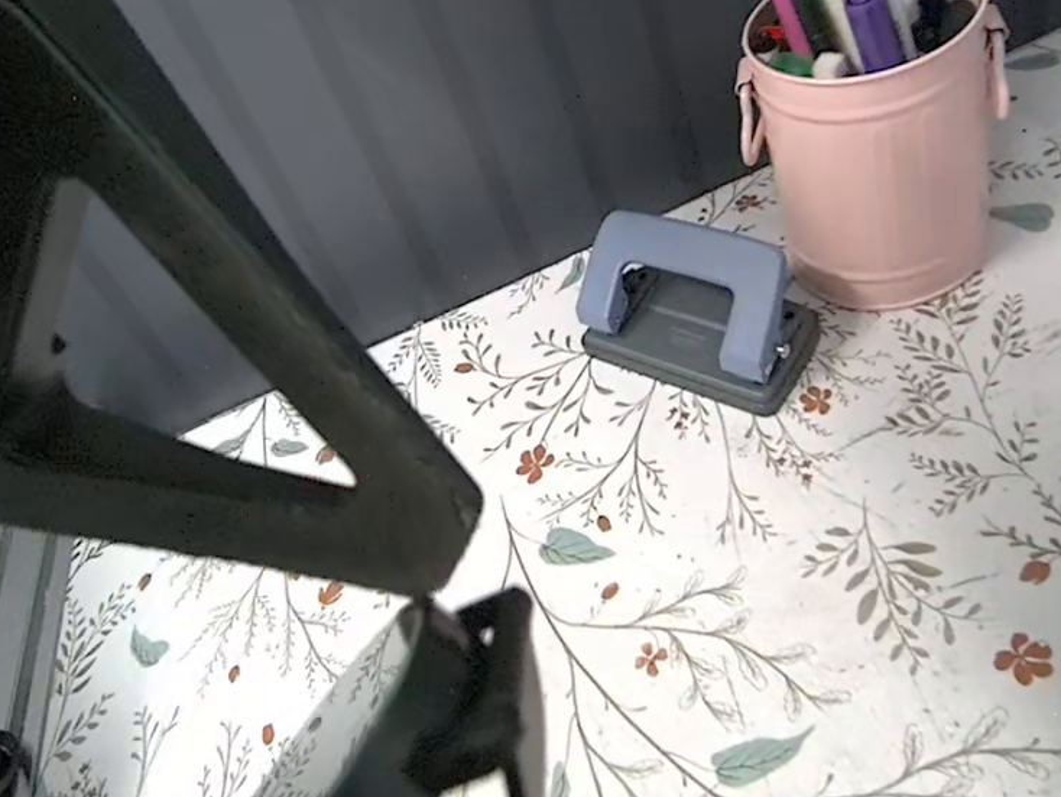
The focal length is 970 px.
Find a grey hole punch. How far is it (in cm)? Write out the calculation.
Location: (688, 314)
Edge pixels: (585, 267), (813, 347)
Apparent size = sqrt((813 - 585)**2 + (347 - 267)**2) = 242 px
Physical size ~ 11.0 cm
Distance from the camera = focal length * physical size / apparent size = 970 * 11.0 / 242 = 44.1 cm
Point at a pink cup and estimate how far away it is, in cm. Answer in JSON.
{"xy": [881, 145], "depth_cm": 38.3}
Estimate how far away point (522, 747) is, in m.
0.096
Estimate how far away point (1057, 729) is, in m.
0.299
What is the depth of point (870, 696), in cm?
32.2
